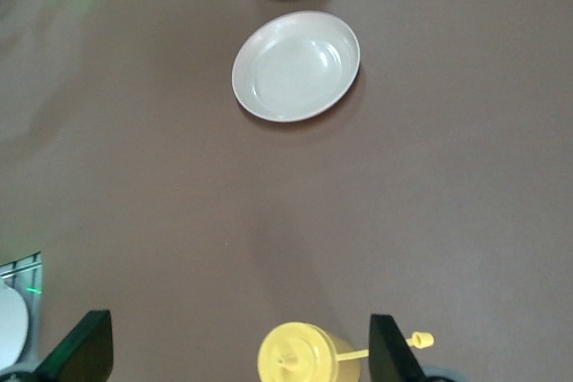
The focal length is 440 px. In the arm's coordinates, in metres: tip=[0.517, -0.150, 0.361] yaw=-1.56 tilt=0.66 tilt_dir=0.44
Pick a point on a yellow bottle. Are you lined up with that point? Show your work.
Yellow bottle: at (305, 363)
Where the gripper would land if it went straight down: (339, 355)
Offset right in the image ≈ -0.024 m
Offset up in the image ≈ -0.006 m
Image right, in the arm's axes = (cos(yaw), sin(yaw)) = (cos(-1.56), sin(-1.56)) = (0.011, -1.000)
Image up, in the arm's axes = (-sin(yaw), cos(yaw)) = (1.000, 0.011)
Move = offset right × image right + offset up × image up = -0.024 × (0.011, -1.000) + (-0.006) × (1.000, 0.011) = (-0.006, 0.024) m
Target = tip + move = (0.517, -0.150) + (-0.006, 0.024) = (0.511, -0.126) m
Distance to move = √((-0.006)² + 0.024²) = 0.025 m
Lined up (within 0.02 m)? 0.025 ≥ 0.02, so no
